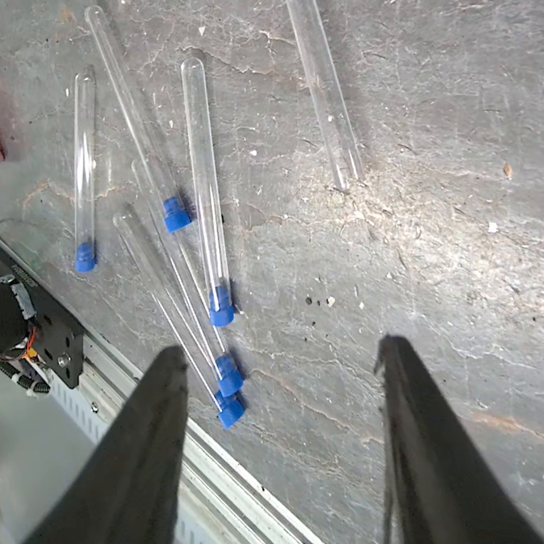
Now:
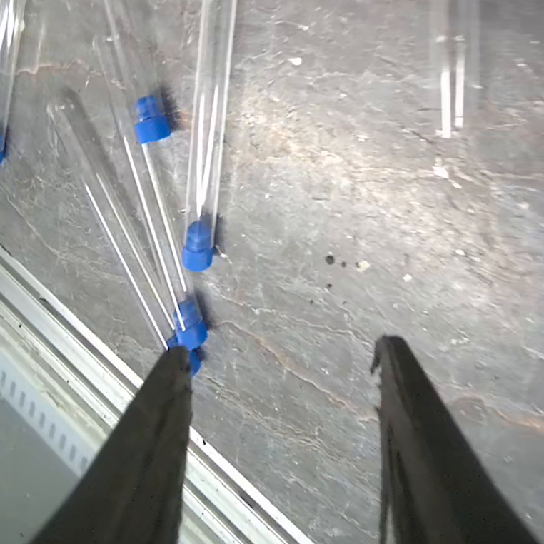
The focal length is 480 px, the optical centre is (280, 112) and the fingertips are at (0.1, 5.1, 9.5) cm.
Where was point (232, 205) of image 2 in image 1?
[239, 270]
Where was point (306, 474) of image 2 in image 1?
[339, 504]
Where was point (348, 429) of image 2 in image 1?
[357, 452]
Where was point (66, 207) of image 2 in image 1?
[137, 295]
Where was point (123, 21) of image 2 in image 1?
[149, 148]
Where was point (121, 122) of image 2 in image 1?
[159, 220]
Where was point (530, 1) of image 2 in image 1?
[375, 81]
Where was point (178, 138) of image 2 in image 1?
[196, 225]
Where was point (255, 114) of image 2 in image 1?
[238, 196]
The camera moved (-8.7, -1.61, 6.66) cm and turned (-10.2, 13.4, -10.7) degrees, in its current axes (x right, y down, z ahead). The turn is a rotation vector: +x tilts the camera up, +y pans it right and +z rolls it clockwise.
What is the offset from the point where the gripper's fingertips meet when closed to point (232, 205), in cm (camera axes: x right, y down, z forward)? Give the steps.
Same point in image 1: (239, 270)
Lens distortion: small
With the camera's turn undone = (239, 270) rotated by (10.2, -13.4, 10.7) degrees = (104, 165)
Disparity in x = 104 − 232 = -128 px
Pixels from centre = 104 − 280 = -176 px
Depth = (focal length × move right − pixels from centre × move ahead) ÷ disparity = (480 × (-8.7) − (-176) × 6.66) ÷ (-128) = (-4176 − (-1172.16)) ÷ (-128) = -3003.84 ÷ (-128) = 23.5 cm
Right of the camera ≈ -2.3 cm
Down from the camera ≈ 4.3 cm
From the fingertips = (right, down, depth) − fingertips = (-2.3, 4.3, 23.5) − (0.1, 5.1, 9.5) = (-2.4, -0.8, 14.0) cm
Between the fingers? no
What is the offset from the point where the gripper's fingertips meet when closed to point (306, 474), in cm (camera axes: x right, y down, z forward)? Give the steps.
Same point in image 1: (339, 504)
Lens distortion: small
With the camera's turn undone = (339, 504) rotated by (10.2, -13.4, 10.7) degrees = (167, 377)
Disparity in x = 167 − 306 = -139 px
Pixels from centre = 167 − 280 = -113 px
Depth = (focal length × move right − pixels from centre × move ahead) ÷ disparity = (480 × (-8.7) − (-113) × 6.66) ÷ (-139) = (-4176 − (-752.58)) ÷ (-139) = -3423.42 ÷ (-139) = 24.6 cm
Right of the camera ≈ 1.4 cm
Down from the camera ≈ 17.3 cm
From the fingertips = (right, down, depth) − fingertips = (1.4, 17.3, 24.6) − (0.1, 5.1, 9.5) = (1.3, 12.2, 15.1) cm
Between the fingers? no
